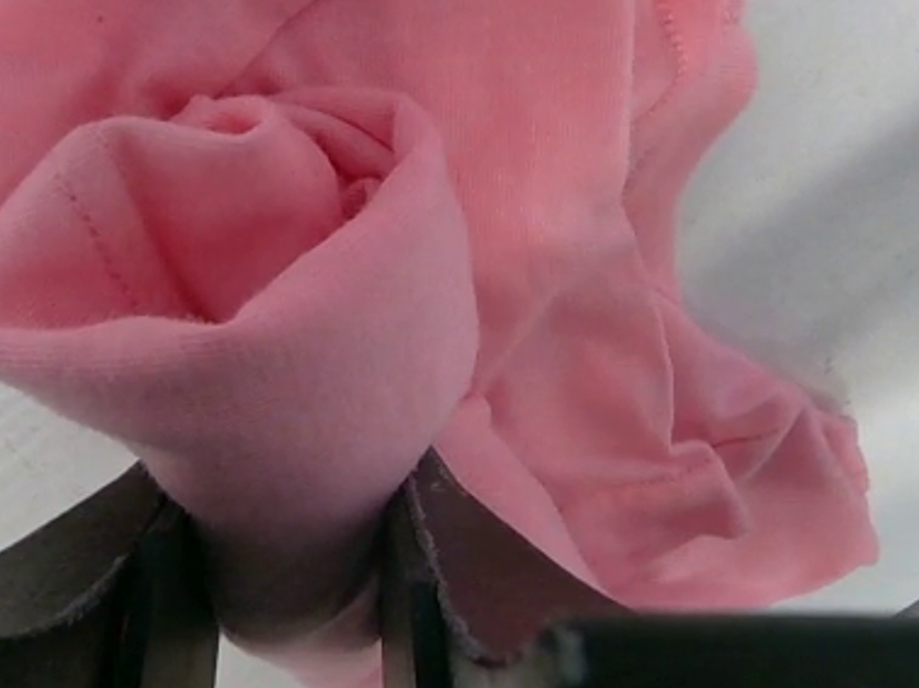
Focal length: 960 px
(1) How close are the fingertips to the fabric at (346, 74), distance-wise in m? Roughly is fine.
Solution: approx 0.05 m
